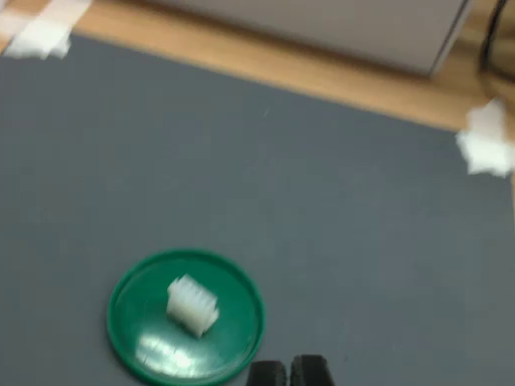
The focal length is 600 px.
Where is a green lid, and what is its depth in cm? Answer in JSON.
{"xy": [153, 345], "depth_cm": 32.8}
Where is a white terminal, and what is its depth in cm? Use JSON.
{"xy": [193, 308], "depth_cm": 32.6}
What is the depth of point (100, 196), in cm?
39.2
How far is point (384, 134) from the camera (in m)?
0.475
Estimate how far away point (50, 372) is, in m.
0.313
